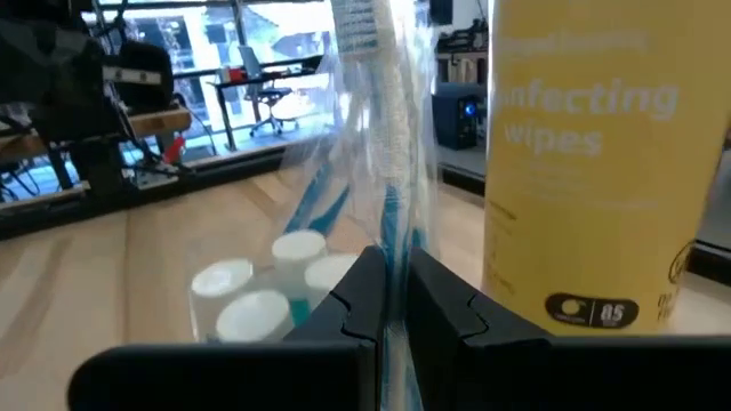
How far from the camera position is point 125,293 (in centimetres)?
30.2

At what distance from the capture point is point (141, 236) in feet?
1.301

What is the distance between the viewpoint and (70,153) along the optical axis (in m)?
0.445

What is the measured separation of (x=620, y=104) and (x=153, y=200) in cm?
51.2

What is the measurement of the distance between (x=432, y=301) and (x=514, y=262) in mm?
143

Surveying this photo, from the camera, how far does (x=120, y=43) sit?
0.342m

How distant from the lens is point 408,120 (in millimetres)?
100

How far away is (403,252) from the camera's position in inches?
3.78

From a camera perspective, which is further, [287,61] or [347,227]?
[287,61]

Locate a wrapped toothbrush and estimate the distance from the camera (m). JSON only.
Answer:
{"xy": [383, 126], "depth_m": 0.100}

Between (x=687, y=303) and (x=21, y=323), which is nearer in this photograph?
(x=687, y=303)

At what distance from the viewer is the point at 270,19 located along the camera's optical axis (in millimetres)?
4137

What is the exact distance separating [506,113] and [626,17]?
58mm

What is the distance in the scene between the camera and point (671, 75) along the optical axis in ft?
0.442

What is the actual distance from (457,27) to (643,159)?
403.7 centimetres

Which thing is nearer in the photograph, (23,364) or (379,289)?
(379,289)

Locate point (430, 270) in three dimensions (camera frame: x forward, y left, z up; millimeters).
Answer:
(88, -16, -16)

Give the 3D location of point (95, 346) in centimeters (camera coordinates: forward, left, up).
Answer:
(24.9, 18.1, -9.7)
